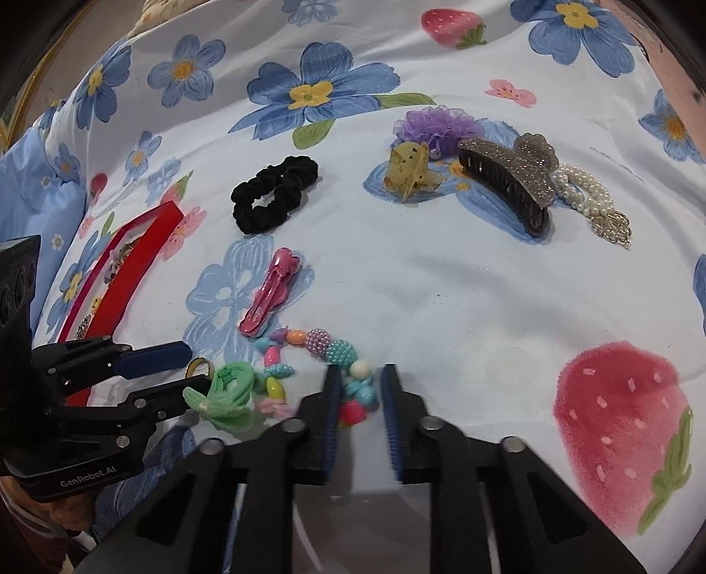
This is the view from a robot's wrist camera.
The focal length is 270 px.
If I'm looking through this camera, how far away is the spot at <371, 500>? Reply in plain English.
Depth: 8.5cm.
Which lies at the greater depth: the spot at <423, 479> or the spot at <132, 254>? Reply in plain English.
It would be the spot at <132, 254>.
If I drew a straight line from the spot at <132, 254> to the spot at <462, 350>, how long would it be? Reply in plain English.
Roughly 32.0cm in a straight line.
whether the spot at <178, 356> is farther from the viewer than the spot at <462, 350>
Reply YES or NO.
YES
distance camera the spot at <523, 321>
Reply in plain English.
Looks like 11.7cm.
the depth at the spot at <565, 160>? Reply in plain English.
That's 17.6cm.
